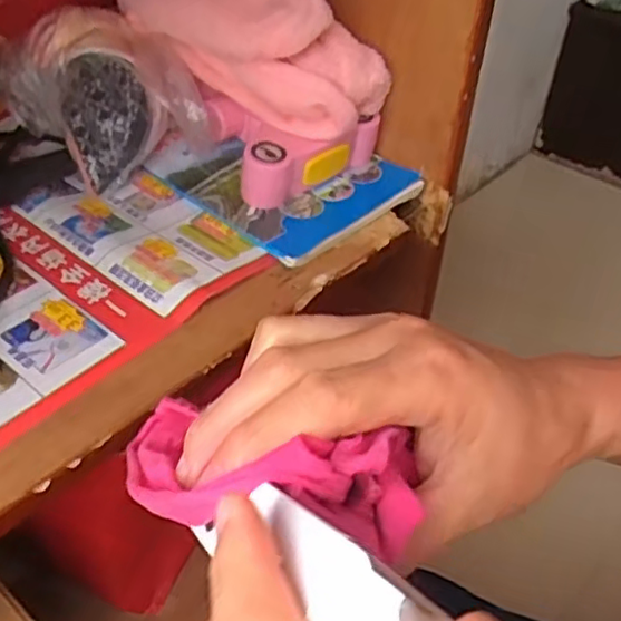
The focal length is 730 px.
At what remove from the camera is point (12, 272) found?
433 mm

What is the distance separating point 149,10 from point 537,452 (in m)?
0.381

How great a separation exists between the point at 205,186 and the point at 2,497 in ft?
0.840

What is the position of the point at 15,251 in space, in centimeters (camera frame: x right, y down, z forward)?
(-18.3, -3.7, 44.8)

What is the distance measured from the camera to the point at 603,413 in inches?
11.84

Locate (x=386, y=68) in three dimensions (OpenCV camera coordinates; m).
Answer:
(0.051, -0.164, 0.490)

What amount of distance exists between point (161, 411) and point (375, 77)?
0.286 m

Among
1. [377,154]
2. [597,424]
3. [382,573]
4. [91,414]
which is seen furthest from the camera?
[377,154]

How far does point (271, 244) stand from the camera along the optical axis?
1.520ft

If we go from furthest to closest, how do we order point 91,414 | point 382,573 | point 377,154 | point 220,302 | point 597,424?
point 377,154 → point 220,302 → point 91,414 → point 597,424 → point 382,573

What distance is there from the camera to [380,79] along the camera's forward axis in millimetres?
484

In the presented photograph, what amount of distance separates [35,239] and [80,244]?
1.23 inches

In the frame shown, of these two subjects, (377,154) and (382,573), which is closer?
(382,573)

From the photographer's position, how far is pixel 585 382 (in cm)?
30.7

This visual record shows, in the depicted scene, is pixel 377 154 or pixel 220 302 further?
pixel 377 154

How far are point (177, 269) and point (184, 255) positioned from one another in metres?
0.016

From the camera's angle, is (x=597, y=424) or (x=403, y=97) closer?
(x=597, y=424)

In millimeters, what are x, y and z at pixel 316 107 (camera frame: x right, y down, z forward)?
(4, -129, 461)

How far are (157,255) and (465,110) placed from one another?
0.225 m

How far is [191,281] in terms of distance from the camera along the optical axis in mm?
428

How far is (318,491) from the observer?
22.1cm

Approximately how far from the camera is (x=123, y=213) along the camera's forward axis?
1.582 feet

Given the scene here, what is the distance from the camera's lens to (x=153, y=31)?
0.489 m
